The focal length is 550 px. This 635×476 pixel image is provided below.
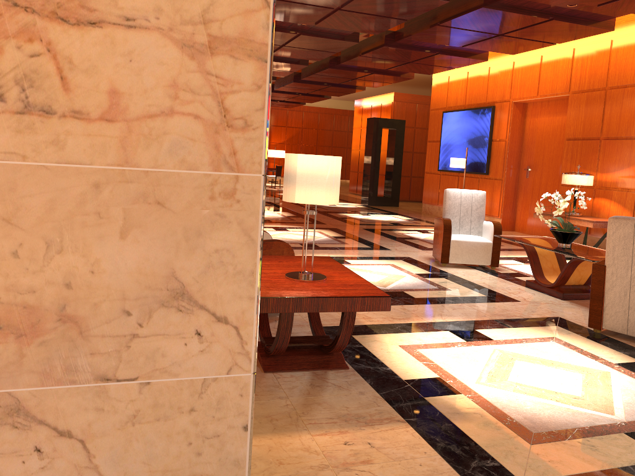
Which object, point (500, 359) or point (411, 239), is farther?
point (411, 239)

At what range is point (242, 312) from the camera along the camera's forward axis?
1.62 m

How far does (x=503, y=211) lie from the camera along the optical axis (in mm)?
11342

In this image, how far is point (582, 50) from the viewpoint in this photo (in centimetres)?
936

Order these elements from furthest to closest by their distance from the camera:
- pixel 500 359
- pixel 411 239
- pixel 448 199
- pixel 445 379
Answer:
pixel 411 239 > pixel 448 199 > pixel 500 359 > pixel 445 379

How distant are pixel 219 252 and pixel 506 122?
35.0 feet

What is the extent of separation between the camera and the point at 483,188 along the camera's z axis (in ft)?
39.0

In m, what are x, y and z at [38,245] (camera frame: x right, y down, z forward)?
(-0.72, 0.08, 1.42)

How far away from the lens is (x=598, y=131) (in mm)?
9009

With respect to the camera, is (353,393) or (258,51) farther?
(353,393)

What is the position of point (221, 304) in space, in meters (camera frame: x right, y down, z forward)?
(-0.28, 0.26, 1.59)

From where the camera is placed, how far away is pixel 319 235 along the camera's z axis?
29.6 ft

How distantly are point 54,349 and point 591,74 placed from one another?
972cm

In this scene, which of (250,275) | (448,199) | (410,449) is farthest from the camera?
(448,199)

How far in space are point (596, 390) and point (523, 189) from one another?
855 centimetres

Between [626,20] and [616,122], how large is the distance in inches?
62.1

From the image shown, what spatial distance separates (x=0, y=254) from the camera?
1396 mm

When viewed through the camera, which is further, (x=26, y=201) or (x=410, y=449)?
(x=410, y=449)

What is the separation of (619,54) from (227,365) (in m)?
9.14

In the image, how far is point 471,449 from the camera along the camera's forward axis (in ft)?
8.07

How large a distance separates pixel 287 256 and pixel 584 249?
3.45m

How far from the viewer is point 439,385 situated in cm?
316

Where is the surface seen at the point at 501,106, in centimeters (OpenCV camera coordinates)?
(381, -226, 1139)
